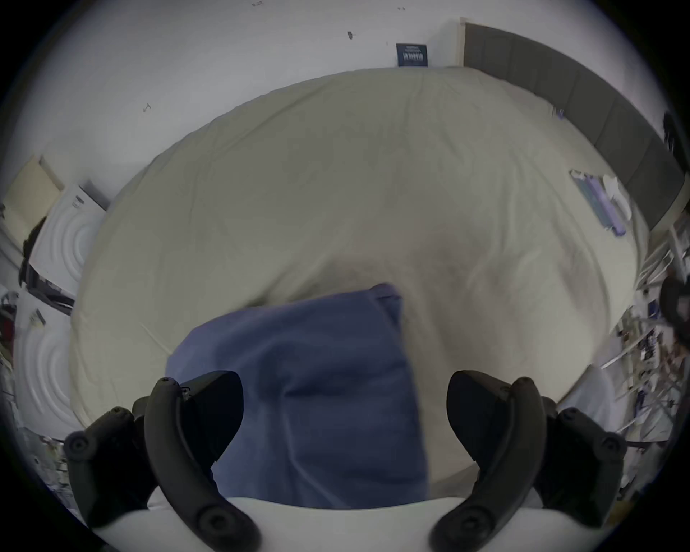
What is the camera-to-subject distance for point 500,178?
0.755 ft

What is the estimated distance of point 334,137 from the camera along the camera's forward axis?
0.30m

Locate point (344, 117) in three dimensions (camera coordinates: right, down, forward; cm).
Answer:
(-0.2, -32.0, 33.0)

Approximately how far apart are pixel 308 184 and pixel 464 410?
28.2cm

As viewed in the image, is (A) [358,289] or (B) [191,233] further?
(B) [191,233]

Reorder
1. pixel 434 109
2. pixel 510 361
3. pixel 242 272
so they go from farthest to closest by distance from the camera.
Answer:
pixel 434 109
pixel 242 272
pixel 510 361

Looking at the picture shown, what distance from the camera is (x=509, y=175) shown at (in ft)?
0.76

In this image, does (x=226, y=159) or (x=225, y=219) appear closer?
(x=225, y=219)

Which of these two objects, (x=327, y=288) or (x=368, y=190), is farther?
(x=368, y=190)

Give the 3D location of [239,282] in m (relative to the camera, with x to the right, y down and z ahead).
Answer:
(-0.120, 0.006, 0.211)

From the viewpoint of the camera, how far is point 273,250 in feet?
0.72

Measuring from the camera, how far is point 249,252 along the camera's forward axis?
22.5 centimetres

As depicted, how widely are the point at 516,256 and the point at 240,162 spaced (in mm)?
462

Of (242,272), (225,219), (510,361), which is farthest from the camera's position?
(225,219)

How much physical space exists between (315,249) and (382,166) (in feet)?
0.51

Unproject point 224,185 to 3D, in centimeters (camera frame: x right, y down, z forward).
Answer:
(-21.0, -15.9, 29.2)

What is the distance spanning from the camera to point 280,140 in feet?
1.06

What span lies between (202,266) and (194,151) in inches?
19.33

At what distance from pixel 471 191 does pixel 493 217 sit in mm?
47

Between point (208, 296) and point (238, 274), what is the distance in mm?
49

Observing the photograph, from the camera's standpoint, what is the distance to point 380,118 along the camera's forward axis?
313 mm

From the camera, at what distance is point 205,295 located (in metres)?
0.21

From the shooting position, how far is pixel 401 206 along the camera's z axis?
0.22 meters
